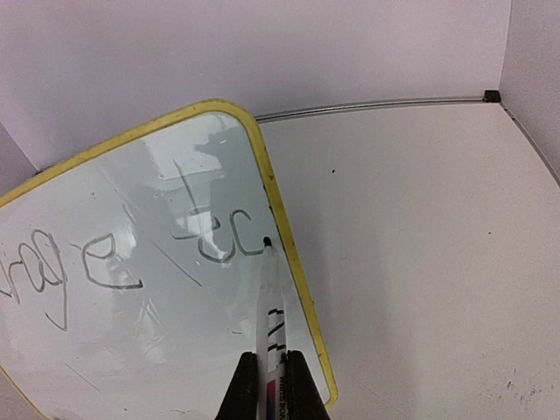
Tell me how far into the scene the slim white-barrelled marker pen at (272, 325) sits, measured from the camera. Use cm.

roughly 9.8 cm

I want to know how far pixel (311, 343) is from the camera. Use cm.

roughly 15.9 cm

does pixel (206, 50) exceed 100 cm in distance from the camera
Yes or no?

no

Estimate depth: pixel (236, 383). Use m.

roughly 0.071 m

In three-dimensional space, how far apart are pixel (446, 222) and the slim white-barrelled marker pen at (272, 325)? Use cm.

roughly 26.2 cm

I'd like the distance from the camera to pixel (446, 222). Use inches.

roughly 11.2 in

